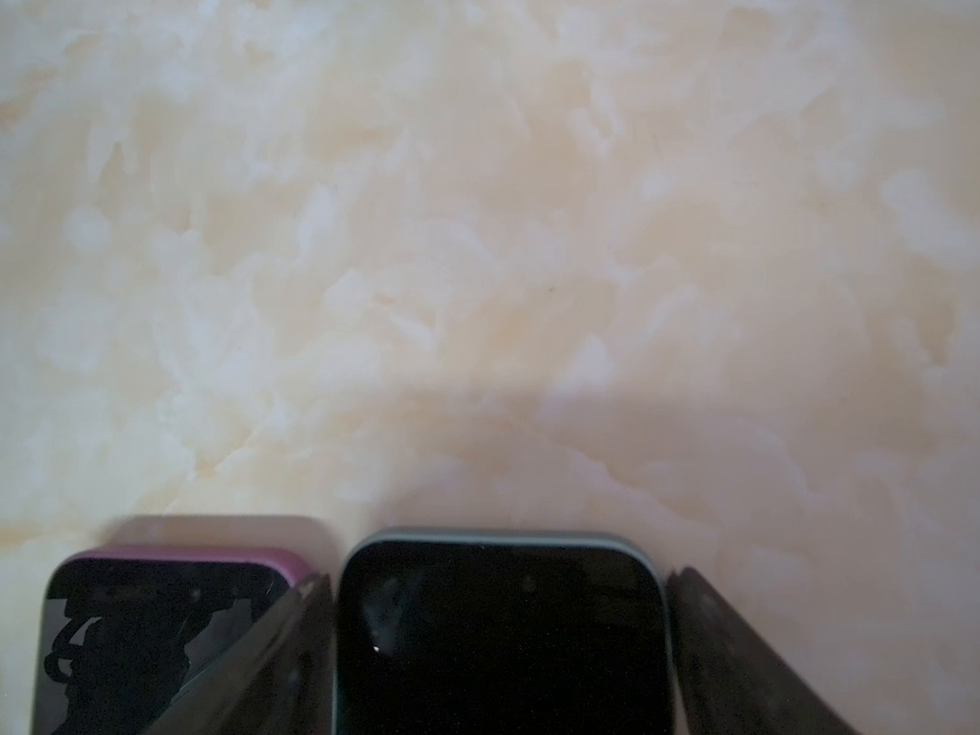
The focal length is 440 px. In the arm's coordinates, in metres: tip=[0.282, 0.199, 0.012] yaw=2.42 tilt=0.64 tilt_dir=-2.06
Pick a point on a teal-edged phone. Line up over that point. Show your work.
Teal-edged phone: at (500, 648)
Spot straight below the gripper: (490, 599)
Error right in the picture ≈ 0.002 m
Error up in the picture ≈ -0.010 m
Picture right, in the arm's axes = (cos(yaw), sin(yaw)) = (cos(2.42), sin(2.42)) = (-0.751, 0.661)
Picture up, in the arm's axes = (-sin(yaw), cos(yaw)) = (-0.661, -0.751)
Move = error right × picture right + error up × picture up = 0.002 × (-0.751, 0.661) + (-0.010) × (-0.661, -0.751) = (0.005, 0.009) m
Target = tip + move = (0.282, 0.199) + (0.005, 0.009) = (0.287, 0.208) m
Distance to move = √(0.005² + 0.009²) = 0.010 m
Lined up to begin with (within 0.02 m)? 0.010 < 0.02, so yes
